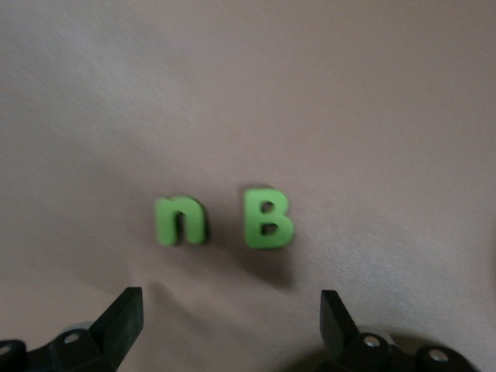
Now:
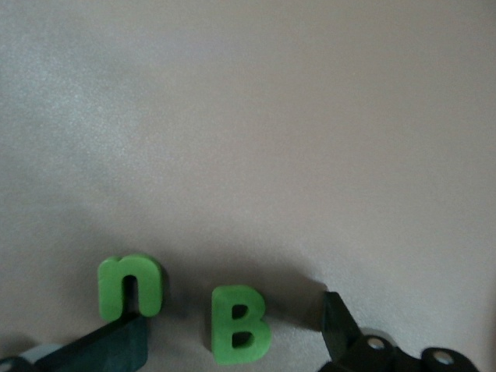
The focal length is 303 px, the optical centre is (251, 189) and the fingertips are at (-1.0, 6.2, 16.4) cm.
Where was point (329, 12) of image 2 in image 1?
out of view
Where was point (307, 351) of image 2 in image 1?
[326, 245]
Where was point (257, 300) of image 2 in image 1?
[282, 199]
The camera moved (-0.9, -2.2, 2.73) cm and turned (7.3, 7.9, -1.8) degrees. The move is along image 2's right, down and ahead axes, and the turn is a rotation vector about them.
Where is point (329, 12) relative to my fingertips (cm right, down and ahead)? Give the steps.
Same point in image 1: out of view, so can't triangulate
Depth by eye ≈ 15.5 cm
Right of the camera = (x - centre x) · depth / focal length = (329 - 251) · 15.5 / 303 = 4.0 cm
Down from the camera = (y - centre y) · depth / focal length = (12 - 189) · 15.5 / 303 = -9.1 cm
From the fingertips = (right, down, depth) - fingertips = (4.0, -9.1, 15.5) - (-1.0, 6.2, 16.4) = (5.0, -15.3, -0.9) cm
Between the fingers? no
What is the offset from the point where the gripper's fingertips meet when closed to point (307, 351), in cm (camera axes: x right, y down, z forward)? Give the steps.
Same point in image 1: (326, 245)
Lens distortion: small
Without the rotation = (326, 245) rotated by (-7.3, -7.9, 1.8) degrees = (282, 286)
Parallax in y = 286 - 351 = -65 px
Pixels from centre = 286 - 189 = 97 px
Depth = (focal length · move down - pixels from centre · move ahead) / parallax = (303 · (-2.2) - 97 · 2.73) / (-65) = (-666.6 - 264.81) / (-65) = -931.41 / (-65) = 14.3 cm
Right of the camera = (x - centre x) · depth / focal length = (307 - 251) · 14.3 / 303 = 2.6 cm
Down from the camera = (y - centre y) · depth / focal length = (351 - 189) · 14.3 / 303 = 7.6 cm
From the fingertips = (right, down, depth) - fingertips = (2.6, 7.6, 14.3) - (-1.0, 6.2, 16.4) = (3.6, 1.4, -2.1) cm
Between the fingers? maybe
